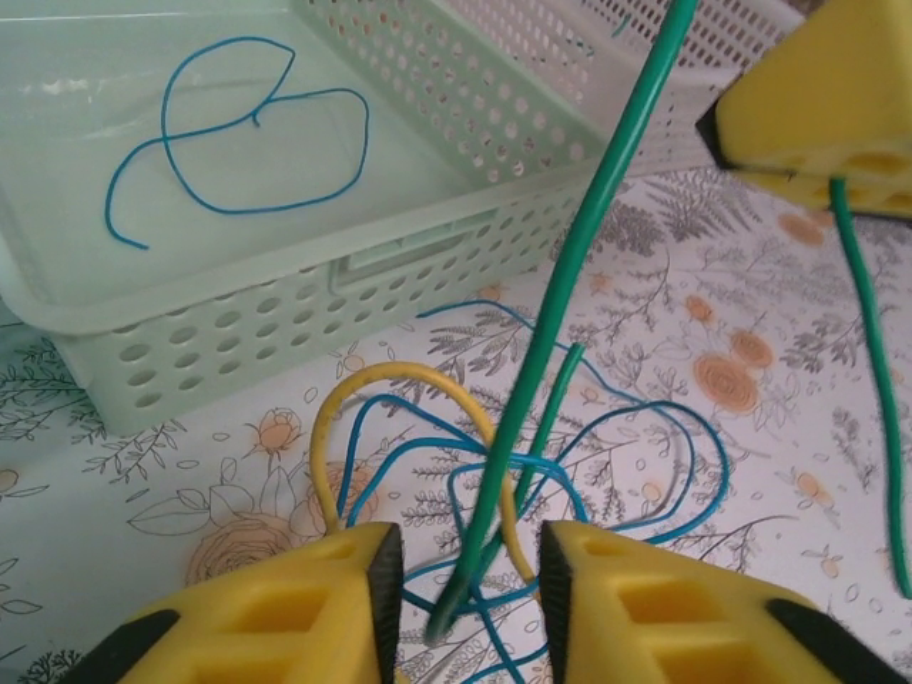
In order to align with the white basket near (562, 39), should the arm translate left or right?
From what I can see, right.
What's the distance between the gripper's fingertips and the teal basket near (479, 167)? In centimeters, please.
Something like 28.9 centimeters.
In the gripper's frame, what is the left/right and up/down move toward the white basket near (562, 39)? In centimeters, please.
It's 5.8 centimeters to the right and 9.2 centimeters up.
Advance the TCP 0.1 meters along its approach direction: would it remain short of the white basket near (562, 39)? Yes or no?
yes
